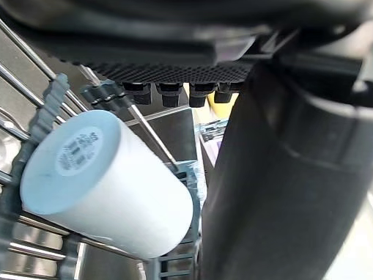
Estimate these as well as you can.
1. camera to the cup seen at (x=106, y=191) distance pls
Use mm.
113
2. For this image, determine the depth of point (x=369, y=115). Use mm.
42
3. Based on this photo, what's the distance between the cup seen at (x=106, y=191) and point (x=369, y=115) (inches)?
4.3
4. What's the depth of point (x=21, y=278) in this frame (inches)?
4.8
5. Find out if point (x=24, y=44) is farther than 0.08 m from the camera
Yes.
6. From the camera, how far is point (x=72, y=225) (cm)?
11.7
